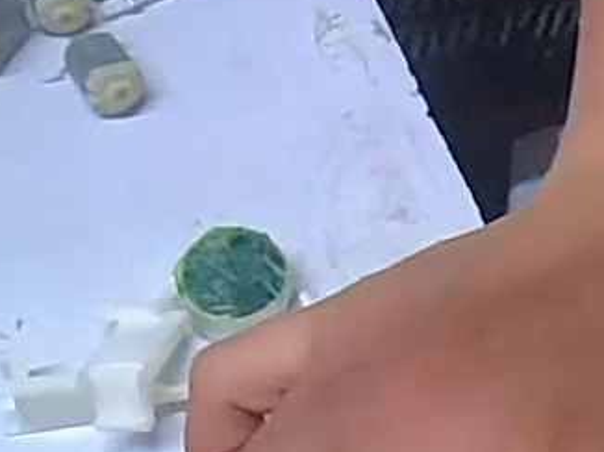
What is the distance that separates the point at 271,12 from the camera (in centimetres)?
39.4

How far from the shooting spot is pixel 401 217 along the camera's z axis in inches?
13.28

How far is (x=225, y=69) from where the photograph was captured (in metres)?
0.376

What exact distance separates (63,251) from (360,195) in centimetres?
9.6

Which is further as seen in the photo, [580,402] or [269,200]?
[269,200]

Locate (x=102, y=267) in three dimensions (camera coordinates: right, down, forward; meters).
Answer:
(-0.061, 0.013, 0.320)

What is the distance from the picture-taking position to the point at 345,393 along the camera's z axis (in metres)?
0.176

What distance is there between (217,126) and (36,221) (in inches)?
2.77

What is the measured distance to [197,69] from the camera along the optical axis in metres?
0.375

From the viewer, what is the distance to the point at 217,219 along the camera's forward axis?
13.20 inches

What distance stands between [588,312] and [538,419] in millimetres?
24

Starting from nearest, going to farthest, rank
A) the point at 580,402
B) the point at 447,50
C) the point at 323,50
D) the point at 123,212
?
the point at 580,402 → the point at 123,212 → the point at 323,50 → the point at 447,50

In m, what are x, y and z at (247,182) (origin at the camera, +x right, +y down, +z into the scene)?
(-0.018, -0.014, 0.346)

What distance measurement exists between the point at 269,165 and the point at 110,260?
0.064 meters

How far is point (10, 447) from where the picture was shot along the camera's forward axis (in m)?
0.279

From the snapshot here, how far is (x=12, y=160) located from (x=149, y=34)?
72 mm

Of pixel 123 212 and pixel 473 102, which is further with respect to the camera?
pixel 473 102

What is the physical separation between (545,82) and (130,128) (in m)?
0.827

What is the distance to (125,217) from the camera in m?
0.334

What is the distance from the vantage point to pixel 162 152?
1.154 ft

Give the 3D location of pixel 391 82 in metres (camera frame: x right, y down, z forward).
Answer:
(0.032, -0.051, 0.376)

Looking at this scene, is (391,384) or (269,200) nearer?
(391,384)

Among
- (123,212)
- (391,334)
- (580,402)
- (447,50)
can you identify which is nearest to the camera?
(580,402)
